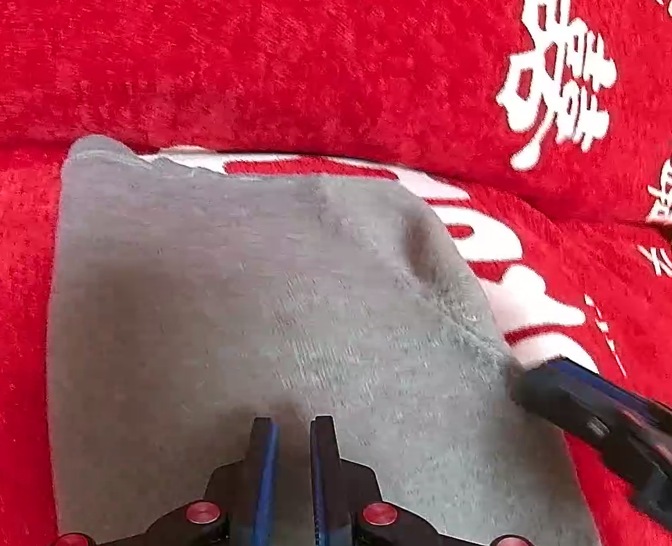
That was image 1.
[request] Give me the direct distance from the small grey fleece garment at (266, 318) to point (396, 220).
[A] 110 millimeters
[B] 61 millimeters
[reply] A
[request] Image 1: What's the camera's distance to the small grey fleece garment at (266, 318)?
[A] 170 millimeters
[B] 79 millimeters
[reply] A
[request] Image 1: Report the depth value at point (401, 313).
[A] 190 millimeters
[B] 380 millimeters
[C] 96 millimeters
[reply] A
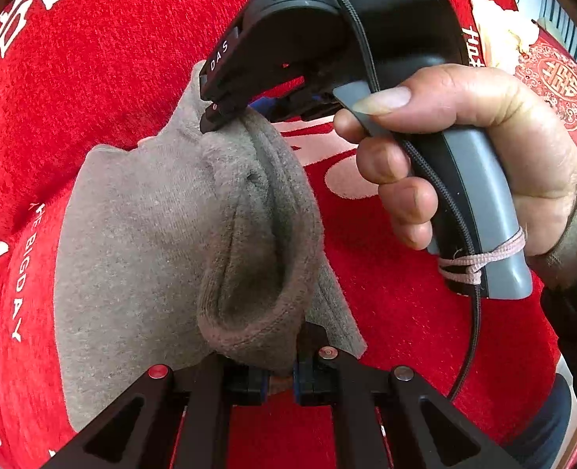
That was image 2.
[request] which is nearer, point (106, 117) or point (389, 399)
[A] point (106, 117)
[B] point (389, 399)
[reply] B
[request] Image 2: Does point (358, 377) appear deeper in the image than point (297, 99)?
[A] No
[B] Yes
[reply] A
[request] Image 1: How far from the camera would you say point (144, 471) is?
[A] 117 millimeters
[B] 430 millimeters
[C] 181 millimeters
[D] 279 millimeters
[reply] A
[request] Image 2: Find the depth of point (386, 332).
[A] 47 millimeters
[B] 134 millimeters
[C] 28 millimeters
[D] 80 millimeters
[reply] B
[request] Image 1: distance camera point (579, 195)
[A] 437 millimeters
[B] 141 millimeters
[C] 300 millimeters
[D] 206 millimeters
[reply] A
